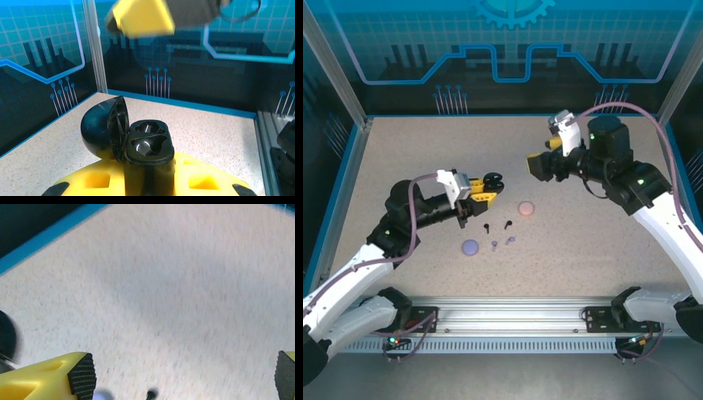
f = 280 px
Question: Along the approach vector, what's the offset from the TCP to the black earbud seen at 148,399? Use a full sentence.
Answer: The gripper's remaining advance to be level with the black earbud seen at 148,399 is 8.8 inches.

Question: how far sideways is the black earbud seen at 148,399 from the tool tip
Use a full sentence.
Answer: The side offset from the fingertips to the black earbud seen at 148,399 works out to 2.0 inches to the left.

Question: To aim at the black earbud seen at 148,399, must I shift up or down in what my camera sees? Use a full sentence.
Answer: To be aimed dead at the black earbud seen at 148,399, I should move in my camera view down.

